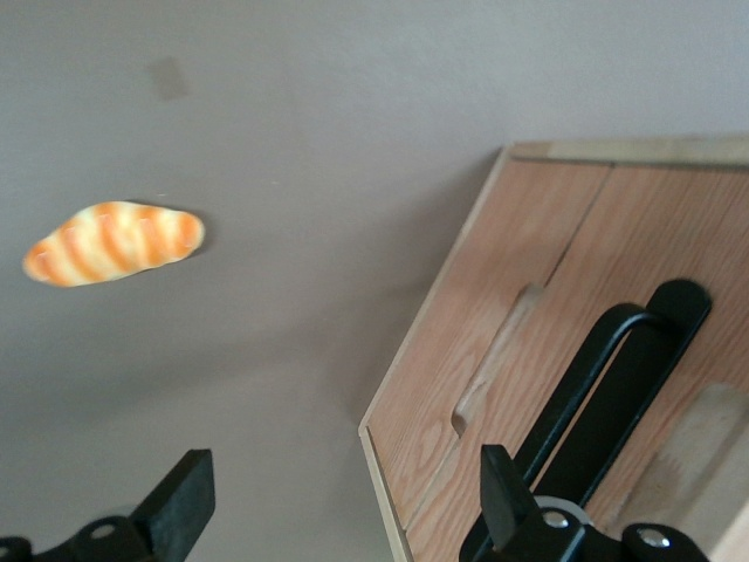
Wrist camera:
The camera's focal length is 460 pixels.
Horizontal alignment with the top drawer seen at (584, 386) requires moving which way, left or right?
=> right
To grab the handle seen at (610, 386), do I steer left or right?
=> right
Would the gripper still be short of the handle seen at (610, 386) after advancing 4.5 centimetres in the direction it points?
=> yes
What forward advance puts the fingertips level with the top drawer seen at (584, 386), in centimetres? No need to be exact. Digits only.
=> 4
